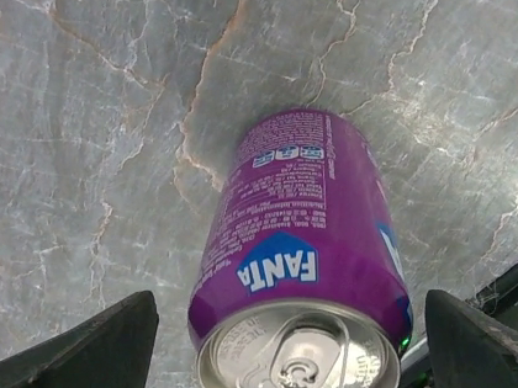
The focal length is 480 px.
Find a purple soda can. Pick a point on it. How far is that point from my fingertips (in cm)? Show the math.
Where the fingertips would meet: pixel (288, 296), depth: about 14.9 cm
Purple soda can: pixel (301, 312), depth: about 11.8 cm
Forward = object depth - fingertip depth = 11.8 - 14.9 = -3.1 cm
Right of the fingertips: about 0.4 cm
Down from the fingertips: about 0.0 cm
Straight-line distance = sqrt(forward^2 + right^2 + down^2) = sqrt((-3.1)^2 + 0.4^2 + 0.0^2) = 3.1 cm
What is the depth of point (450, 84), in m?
0.20
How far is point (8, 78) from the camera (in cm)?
19.8
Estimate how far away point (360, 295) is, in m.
0.12
